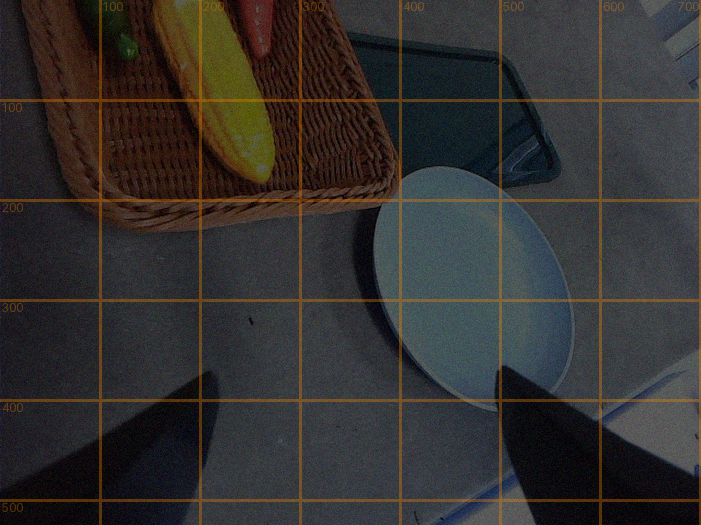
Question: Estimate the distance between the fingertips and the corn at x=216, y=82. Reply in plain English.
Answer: From the fingertips, the distance to the corn at x=216, y=82 comes to 234 mm.

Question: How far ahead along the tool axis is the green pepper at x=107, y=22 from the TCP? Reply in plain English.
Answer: The fingertips would draw even with the green pepper at x=107, y=22 after a forward move of 222 mm.

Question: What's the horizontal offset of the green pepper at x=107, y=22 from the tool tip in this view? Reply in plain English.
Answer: The left/right displacement of the green pepper at x=107, y=22 relative to the tool tip is 150 mm left.

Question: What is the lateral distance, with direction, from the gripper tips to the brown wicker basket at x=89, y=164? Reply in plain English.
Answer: Seen from the wrist camera, the brown wicker basket at x=89, y=164 is offset from the fingertips by 124 mm left.

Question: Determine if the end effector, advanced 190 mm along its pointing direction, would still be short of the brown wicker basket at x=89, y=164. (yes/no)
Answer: No.

